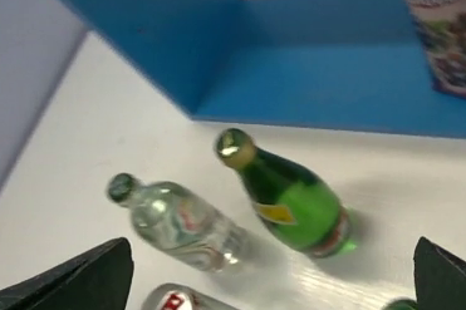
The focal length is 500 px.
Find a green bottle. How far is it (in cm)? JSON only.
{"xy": [295, 203], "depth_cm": 40.5}
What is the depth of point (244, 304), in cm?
51.3
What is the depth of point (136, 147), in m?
0.69
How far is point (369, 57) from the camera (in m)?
0.56
